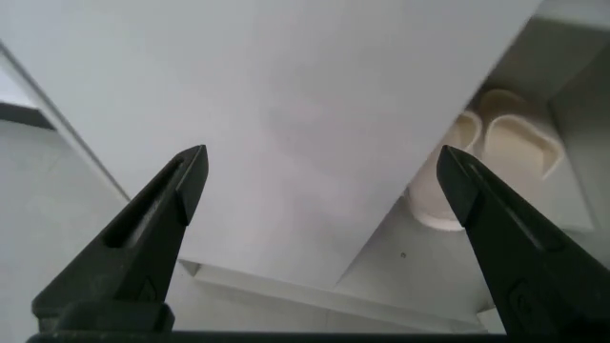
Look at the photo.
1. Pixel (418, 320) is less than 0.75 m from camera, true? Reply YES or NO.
YES
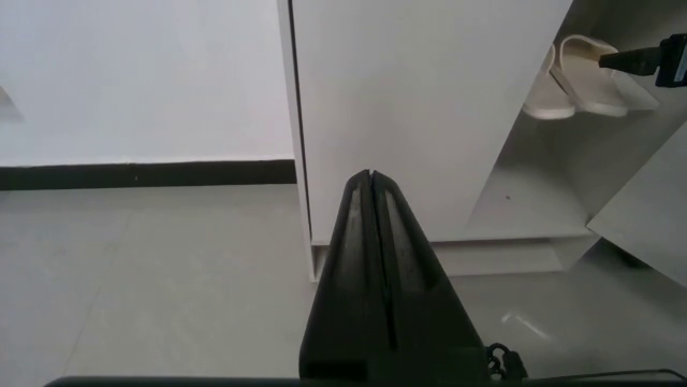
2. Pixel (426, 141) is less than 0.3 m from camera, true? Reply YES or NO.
NO
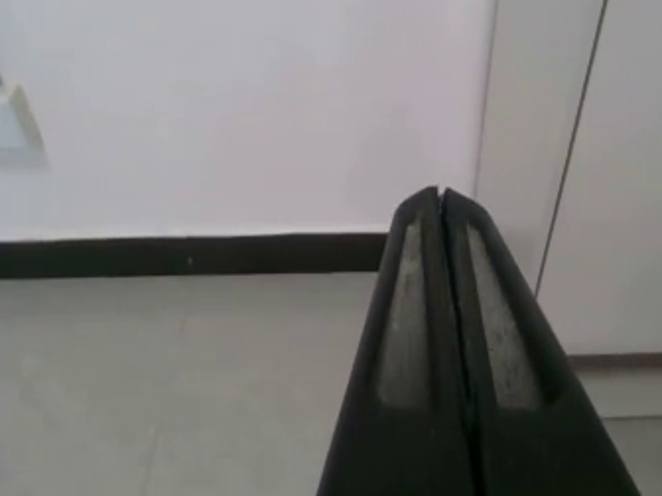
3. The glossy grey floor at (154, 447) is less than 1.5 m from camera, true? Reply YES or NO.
YES
